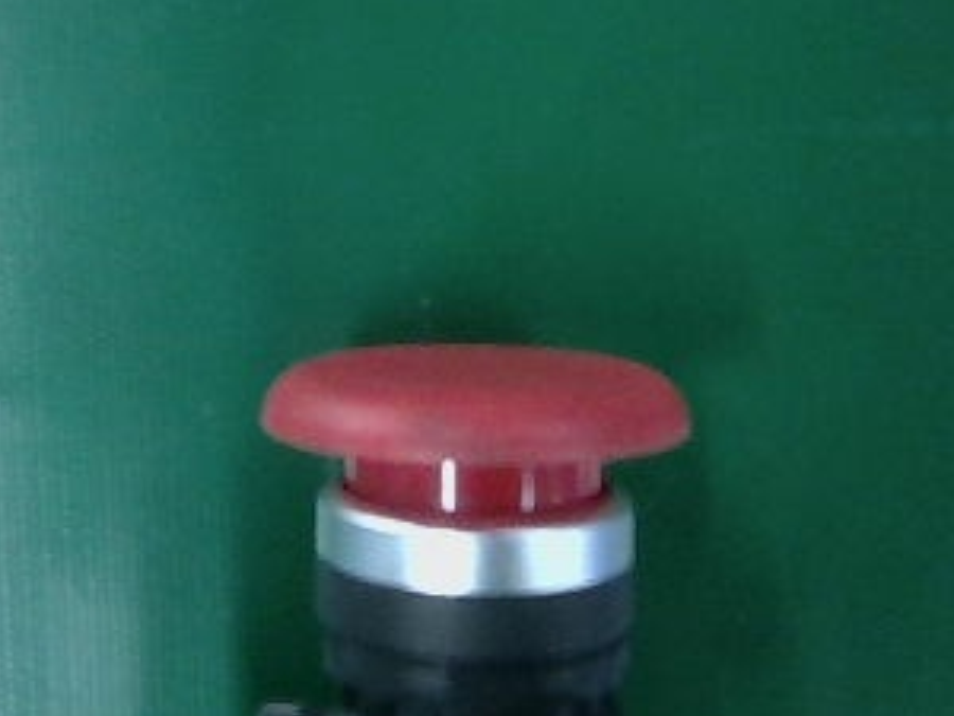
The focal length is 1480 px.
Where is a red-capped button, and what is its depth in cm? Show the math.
Location: (446, 434)
Opposite edges: (271, 432), (688, 432)
Span in the image = 688 − 271 = 417 px
Physical span ≈ 4.0 cm
Distance from the camera = focal length × physical span / span in the image = 1480 × 4.0 / 417 = 14.2 cm
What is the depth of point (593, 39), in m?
0.159
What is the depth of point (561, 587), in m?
0.135
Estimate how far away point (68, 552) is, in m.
0.162
